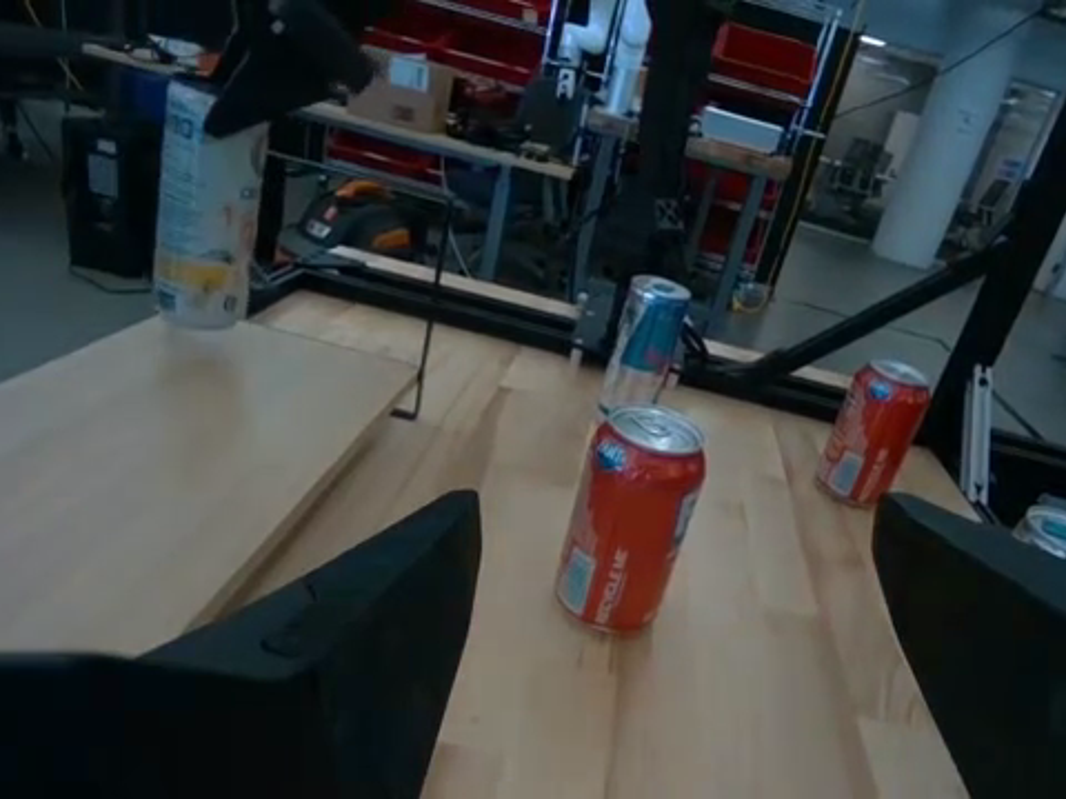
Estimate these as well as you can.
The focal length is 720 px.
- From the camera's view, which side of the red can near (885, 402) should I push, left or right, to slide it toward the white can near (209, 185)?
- Right.
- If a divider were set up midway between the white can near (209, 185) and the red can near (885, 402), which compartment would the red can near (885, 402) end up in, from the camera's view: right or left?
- Right.
